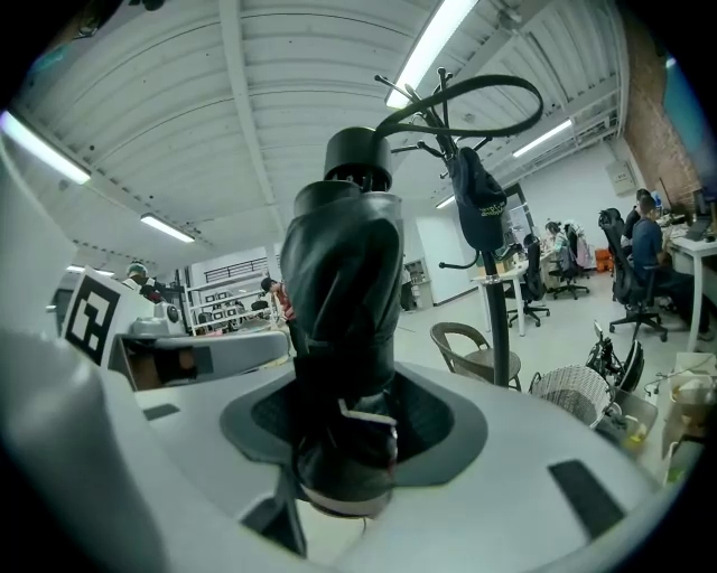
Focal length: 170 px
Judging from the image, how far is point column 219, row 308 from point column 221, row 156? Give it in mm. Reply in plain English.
Going straight from point column 219, row 308 to point column 221, row 156 covers 3325 mm.
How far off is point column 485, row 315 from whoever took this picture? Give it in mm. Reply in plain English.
The range from the camera to point column 485, row 315 is 1936 mm.
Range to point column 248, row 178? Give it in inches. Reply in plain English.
From the lens, point column 248, row 178 is about 74.8 in away.
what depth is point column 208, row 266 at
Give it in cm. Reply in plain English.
The z-distance from the camera to point column 208, row 266 is 391.8 cm.
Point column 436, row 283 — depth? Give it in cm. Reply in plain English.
In this image, the depth of point column 436, row 283 is roughly 416.4 cm.
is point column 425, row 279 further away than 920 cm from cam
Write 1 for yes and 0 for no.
0
